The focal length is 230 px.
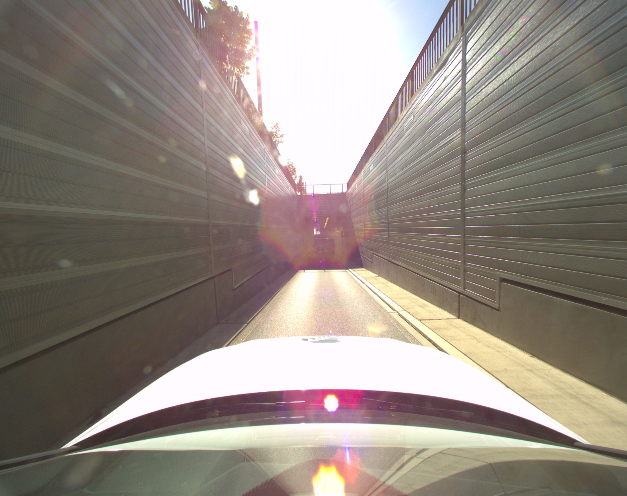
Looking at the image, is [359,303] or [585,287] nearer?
[585,287]

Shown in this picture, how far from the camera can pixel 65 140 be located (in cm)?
198

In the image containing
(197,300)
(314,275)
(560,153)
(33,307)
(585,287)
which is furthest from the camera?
(314,275)

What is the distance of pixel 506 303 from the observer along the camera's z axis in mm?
3485

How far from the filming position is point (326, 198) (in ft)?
79.7

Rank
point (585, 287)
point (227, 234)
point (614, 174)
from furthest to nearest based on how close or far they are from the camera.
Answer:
point (227, 234), point (585, 287), point (614, 174)

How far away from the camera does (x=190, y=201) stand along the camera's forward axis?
3.88 meters

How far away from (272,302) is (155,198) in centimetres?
413

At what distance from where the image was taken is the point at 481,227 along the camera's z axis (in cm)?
394

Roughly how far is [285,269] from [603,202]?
12.5 meters

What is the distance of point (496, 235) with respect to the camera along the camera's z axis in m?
3.64

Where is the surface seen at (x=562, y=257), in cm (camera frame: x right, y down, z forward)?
(278, 12, 267)

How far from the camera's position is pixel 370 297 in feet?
22.8

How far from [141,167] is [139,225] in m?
0.70

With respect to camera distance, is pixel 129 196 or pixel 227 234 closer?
pixel 129 196

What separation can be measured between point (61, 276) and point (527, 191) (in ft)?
16.6

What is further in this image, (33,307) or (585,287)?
(585,287)

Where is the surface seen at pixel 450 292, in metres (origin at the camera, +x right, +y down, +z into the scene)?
(2.84, 0.97, 5.05)

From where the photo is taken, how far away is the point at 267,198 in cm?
950

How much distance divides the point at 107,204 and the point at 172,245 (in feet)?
3.57

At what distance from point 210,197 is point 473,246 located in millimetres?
4989

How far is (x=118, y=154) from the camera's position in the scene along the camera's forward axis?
2491mm

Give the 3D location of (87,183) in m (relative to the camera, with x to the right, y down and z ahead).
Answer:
(-2.13, -0.57, 2.16)
